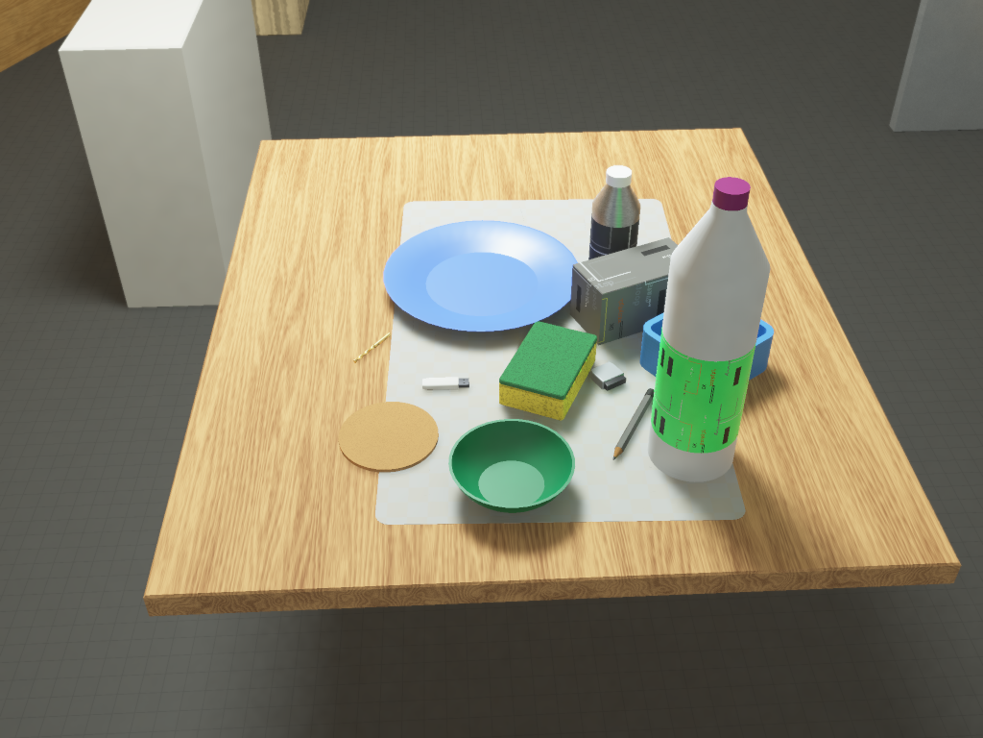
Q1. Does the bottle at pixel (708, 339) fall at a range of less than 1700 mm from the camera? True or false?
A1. True.

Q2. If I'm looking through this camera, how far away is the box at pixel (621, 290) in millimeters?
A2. 1197

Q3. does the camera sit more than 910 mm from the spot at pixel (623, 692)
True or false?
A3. True.

